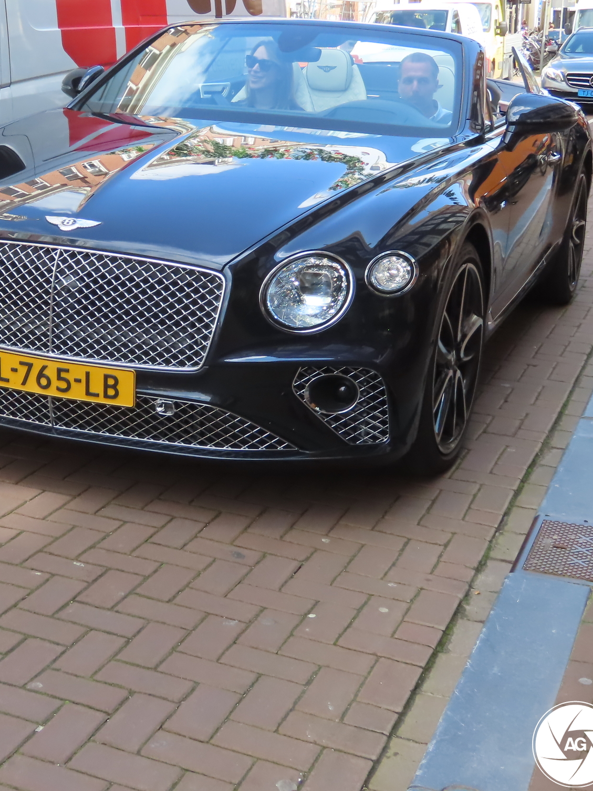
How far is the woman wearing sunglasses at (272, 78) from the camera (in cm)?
530.5
